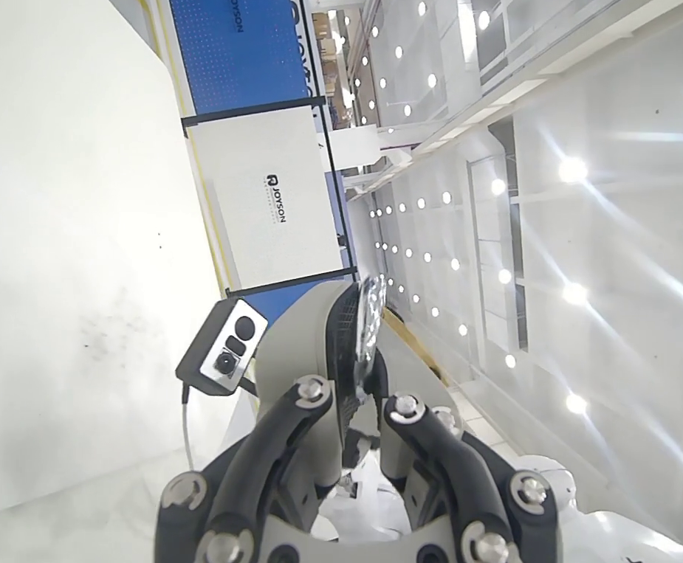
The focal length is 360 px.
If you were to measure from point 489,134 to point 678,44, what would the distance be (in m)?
2.329

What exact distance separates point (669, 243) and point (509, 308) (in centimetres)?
230.4

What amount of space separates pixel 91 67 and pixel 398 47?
21.619 ft

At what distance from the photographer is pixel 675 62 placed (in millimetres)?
2851

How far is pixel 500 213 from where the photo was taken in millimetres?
5069

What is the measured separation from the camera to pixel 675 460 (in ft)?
10.596

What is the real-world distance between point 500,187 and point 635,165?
5.867 feet

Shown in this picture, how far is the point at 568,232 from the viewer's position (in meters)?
4.062

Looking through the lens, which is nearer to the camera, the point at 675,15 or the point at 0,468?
the point at 0,468

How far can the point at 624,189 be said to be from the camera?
11.224 feet

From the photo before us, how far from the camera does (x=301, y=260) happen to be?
320.3cm

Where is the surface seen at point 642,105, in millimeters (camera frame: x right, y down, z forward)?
(2829, -1684, 3154)

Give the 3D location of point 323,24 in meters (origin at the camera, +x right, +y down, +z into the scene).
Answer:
(-0.296, -4.133, 6.008)

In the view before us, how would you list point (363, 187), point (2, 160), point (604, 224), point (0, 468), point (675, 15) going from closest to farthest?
point (0, 468) < point (2, 160) < point (675, 15) < point (604, 224) < point (363, 187)

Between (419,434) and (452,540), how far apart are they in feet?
0.080

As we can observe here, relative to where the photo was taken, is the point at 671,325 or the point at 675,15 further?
the point at 671,325

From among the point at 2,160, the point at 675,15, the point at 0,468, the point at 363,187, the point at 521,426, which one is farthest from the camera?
the point at 363,187

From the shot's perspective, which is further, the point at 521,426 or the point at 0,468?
the point at 521,426

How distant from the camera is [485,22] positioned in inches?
171.17

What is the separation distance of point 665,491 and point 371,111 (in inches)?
273.93

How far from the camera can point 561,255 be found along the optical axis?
164.80 inches

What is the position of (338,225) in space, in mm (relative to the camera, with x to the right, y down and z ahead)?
(-22, -489, 3189)

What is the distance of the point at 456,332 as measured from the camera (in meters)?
6.456
